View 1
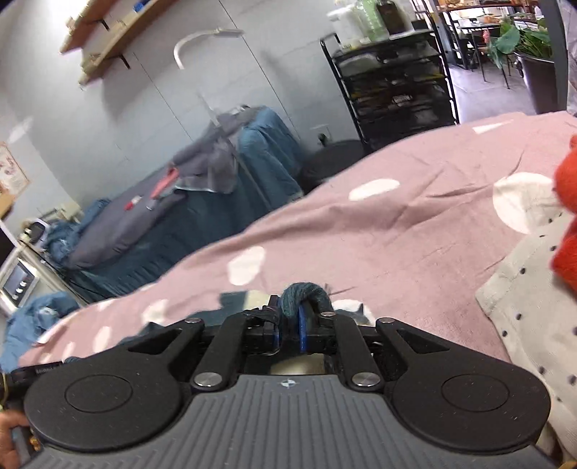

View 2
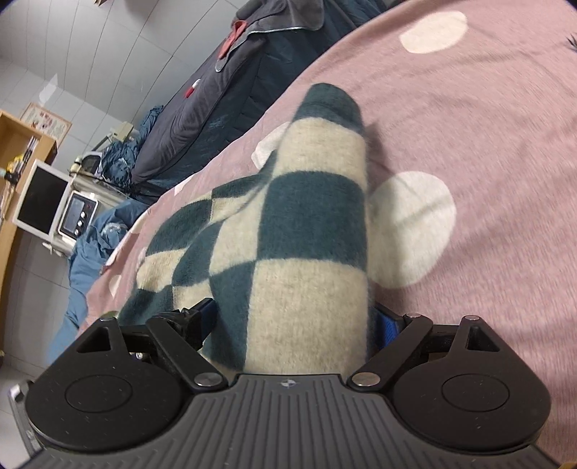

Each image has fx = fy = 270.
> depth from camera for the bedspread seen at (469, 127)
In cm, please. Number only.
12.3
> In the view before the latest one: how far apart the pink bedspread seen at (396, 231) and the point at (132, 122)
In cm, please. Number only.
166.0
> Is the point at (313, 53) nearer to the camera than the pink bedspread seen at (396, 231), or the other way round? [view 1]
pink bedspread seen at (396, 231)
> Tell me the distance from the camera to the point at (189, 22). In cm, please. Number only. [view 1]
87.3
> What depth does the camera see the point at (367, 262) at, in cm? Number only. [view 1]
23.9
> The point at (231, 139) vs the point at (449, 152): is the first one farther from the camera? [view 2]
Yes
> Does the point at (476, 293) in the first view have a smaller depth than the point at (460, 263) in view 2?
No
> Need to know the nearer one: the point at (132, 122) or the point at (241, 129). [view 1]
point at (241, 129)
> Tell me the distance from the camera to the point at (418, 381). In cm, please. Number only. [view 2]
5.4
